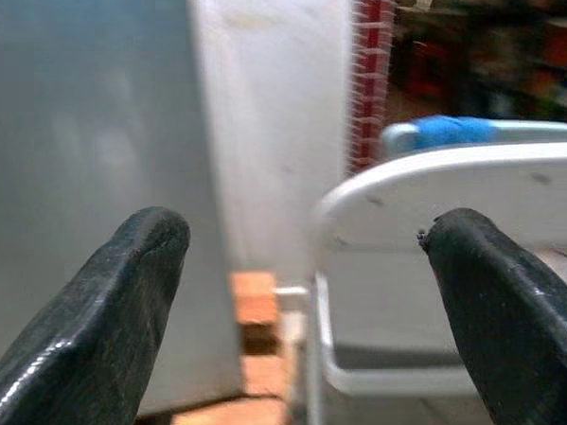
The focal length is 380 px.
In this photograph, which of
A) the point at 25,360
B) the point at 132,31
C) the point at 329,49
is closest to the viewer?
the point at 25,360

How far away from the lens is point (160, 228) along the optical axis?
0.09 metres

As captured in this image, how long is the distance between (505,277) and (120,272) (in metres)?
0.07

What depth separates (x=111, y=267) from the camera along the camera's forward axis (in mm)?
68

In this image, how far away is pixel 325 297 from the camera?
0.57 meters

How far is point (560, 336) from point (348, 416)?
3.162 ft

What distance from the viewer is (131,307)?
0.07m

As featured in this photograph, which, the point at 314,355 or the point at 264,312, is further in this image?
the point at 264,312

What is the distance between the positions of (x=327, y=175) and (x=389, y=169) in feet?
2.12

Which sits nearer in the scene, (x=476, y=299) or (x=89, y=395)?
(x=89, y=395)

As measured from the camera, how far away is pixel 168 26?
0.41 meters

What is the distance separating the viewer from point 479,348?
7.9 cm

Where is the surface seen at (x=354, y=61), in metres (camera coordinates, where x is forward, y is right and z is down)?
(0.853, 0.157, -0.335)

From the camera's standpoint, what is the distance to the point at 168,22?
0.41m

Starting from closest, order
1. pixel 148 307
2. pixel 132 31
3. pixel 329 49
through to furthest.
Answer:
pixel 148 307
pixel 132 31
pixel 329 49

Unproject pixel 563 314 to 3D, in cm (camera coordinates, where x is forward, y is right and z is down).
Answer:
(6.1, 4.4, 1.6)

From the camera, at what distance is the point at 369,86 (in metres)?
0.88

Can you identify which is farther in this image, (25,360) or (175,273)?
(175,273)

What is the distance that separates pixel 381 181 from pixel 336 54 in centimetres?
60.1

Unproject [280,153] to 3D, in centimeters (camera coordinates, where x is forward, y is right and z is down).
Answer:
(95.0, -0.7, -14.4)

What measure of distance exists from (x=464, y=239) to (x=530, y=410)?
0.112 ft

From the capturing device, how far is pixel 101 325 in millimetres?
60
